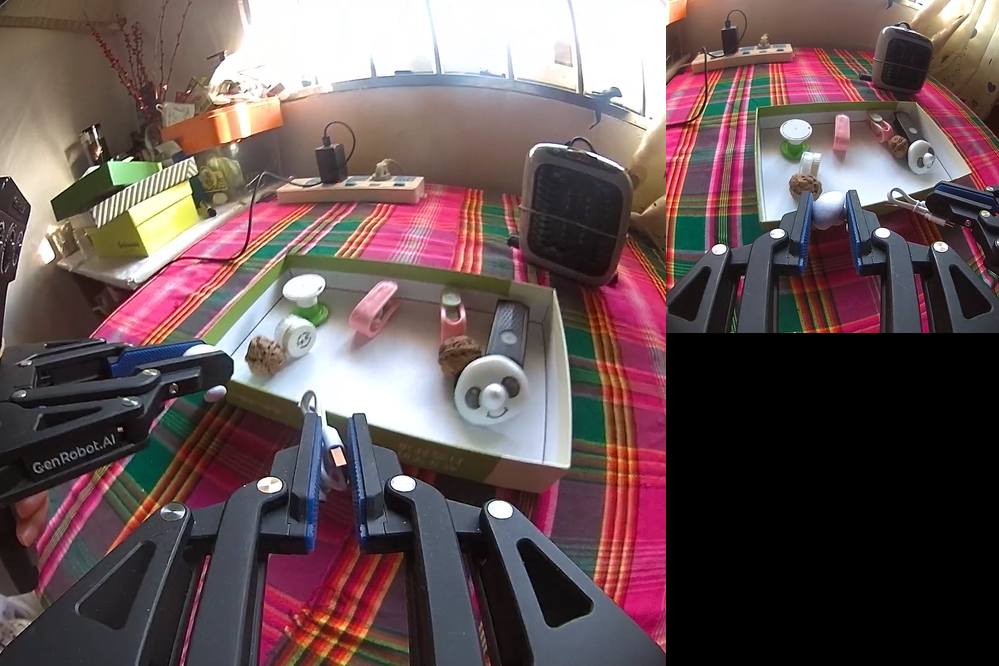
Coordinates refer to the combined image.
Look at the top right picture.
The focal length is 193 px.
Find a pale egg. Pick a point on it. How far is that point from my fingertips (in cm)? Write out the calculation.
Where the fingertips would meet: pixel (827, 197), depth ≈ 13.1 cm
Pale egg: pixel (828, 208), depth ≈ 10.5 cm
Forward = object depth − fingertip depth = 10.5 − 13.1 = -2.6 cm
Right of the fingertips ≈ 0.1 cm
Down from the fingertips ≈ 0.0 cm
Distance = √(forward² + right² + down²) = √((-2.6)² + 0.1² + 0.0²) = 2.6 cm
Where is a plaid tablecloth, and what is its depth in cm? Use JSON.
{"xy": [682, 172], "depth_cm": 17.8}
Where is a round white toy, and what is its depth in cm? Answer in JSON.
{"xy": [920, 157], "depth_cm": 21.5}
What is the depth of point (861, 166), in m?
0.219
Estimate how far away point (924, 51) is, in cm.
30.1
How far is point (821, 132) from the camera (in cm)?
25.1
